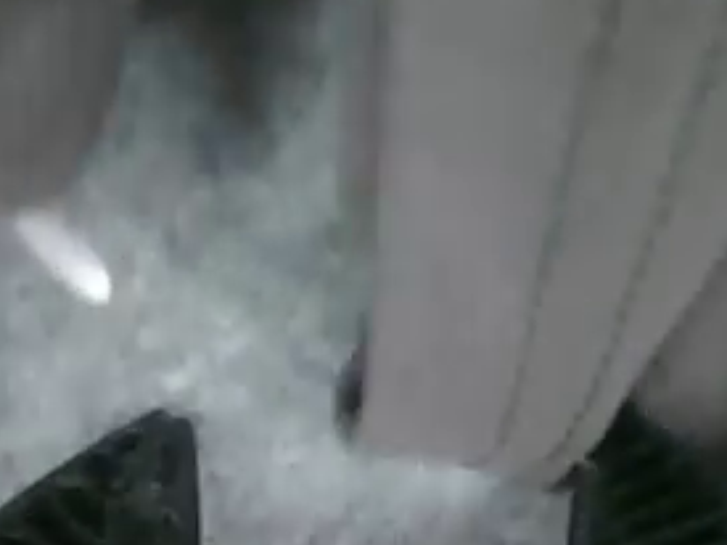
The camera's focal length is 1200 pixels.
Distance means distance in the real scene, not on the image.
Between the point at column 96, row 72 and the point at column 519, row 541, the distance is 7 cm.
The range from the camera to the point at column 260, row 482 is 13 cm.
The camera depth at the point at column 519, row 541 is 13 cm.
From the point at column 255, row 305 to the point at column 286, row 120 it is 2 cm.
The straight-line distance between the point at column 165, row 93 and the point at column 117, row 308 is 2 cm.
